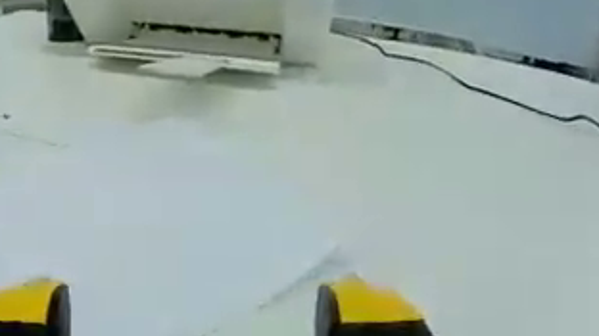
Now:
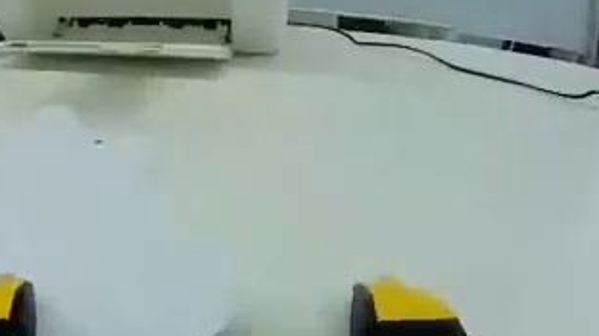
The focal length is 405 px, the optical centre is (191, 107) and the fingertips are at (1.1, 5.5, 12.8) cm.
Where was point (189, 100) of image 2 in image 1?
[243, 108]
